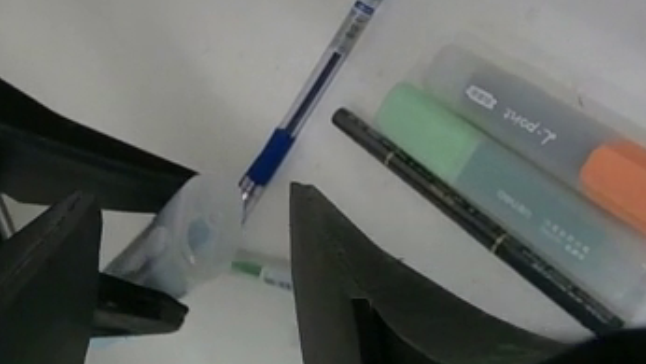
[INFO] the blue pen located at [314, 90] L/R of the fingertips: Right.
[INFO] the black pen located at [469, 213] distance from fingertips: 16 cm.
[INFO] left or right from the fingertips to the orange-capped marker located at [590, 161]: Right.
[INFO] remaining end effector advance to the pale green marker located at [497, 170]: 7 cm.
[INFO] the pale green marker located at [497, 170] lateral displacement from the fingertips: 10 cm right.
